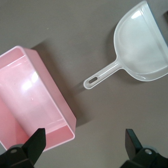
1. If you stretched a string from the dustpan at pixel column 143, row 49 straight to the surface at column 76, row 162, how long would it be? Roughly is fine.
52 cm
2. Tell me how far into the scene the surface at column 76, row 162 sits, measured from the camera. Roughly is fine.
57 cm
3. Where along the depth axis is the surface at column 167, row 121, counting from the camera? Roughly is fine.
49 cm
